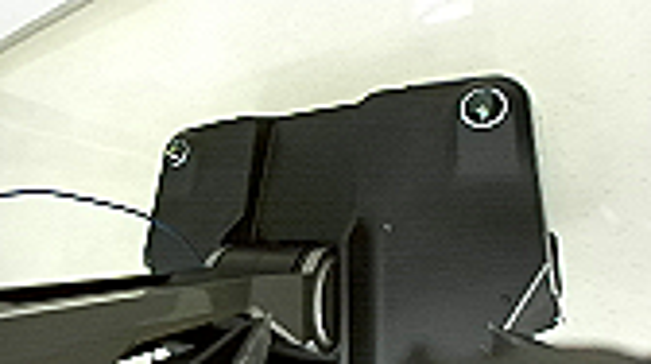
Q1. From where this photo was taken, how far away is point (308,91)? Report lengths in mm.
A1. 896

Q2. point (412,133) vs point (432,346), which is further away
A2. point (412,133)

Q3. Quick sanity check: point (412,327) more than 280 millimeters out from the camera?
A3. yes

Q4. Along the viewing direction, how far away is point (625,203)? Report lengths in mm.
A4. 592

